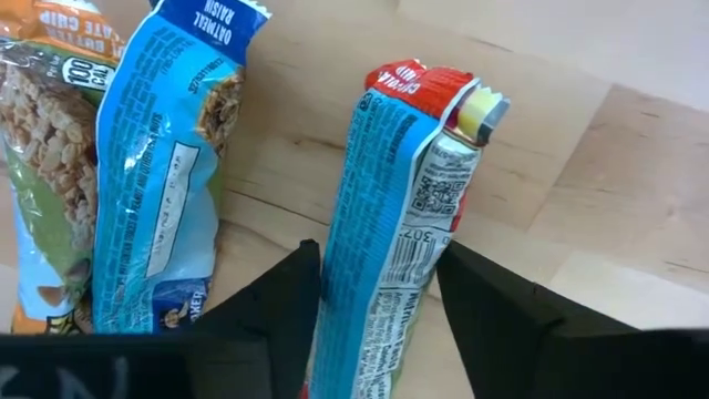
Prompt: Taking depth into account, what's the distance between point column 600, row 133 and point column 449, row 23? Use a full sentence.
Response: Measured in 3D, the distance from point column 600, row 133 to point column 449, row 23 is 0.047 meters.

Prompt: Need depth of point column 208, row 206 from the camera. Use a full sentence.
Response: Judging by eye, point column 208, row 206 is 0.101 meters from the camera.

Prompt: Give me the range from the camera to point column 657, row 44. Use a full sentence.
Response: The estimated depth of point column 657, row 44 from the camera is 0.080 meters.

